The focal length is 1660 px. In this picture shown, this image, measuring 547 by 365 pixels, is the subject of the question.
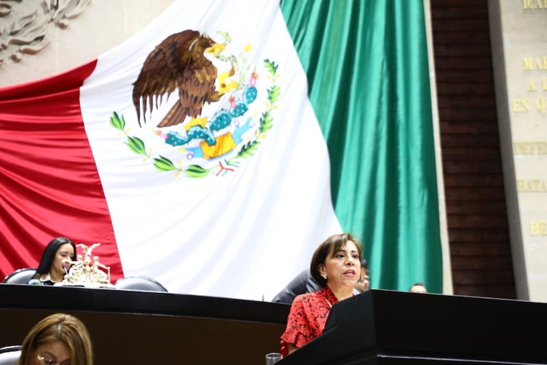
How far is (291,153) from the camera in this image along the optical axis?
45.8ft

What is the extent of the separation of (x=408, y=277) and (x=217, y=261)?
1556 mm

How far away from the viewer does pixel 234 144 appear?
46.3 feet

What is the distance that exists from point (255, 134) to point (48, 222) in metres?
2.09

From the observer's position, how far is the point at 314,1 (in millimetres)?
14500

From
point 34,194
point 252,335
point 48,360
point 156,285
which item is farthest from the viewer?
point 34,194

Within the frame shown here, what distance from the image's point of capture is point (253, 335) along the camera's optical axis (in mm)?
7906

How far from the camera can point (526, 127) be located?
14430 millimetres

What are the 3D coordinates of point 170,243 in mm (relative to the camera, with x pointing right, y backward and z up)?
(-836, -13469, -494)

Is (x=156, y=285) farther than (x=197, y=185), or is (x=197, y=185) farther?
(x=197, y=185)

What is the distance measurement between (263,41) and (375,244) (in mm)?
2075

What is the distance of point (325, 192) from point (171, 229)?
1.33 meters

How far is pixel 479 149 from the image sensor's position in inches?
594

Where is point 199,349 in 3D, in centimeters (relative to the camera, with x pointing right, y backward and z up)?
(-33, -748, -75)

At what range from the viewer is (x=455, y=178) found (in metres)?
15.0

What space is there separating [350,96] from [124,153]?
1.99m

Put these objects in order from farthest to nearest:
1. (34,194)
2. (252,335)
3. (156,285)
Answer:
(34,194) → (156,285) → (252,335)

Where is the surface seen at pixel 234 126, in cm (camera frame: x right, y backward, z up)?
(-33, -1418, 48)

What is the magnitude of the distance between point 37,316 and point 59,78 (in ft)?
22.4

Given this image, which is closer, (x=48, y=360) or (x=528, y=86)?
(x=48, y=360)

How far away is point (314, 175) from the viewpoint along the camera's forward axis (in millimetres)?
13812

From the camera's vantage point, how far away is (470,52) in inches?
609
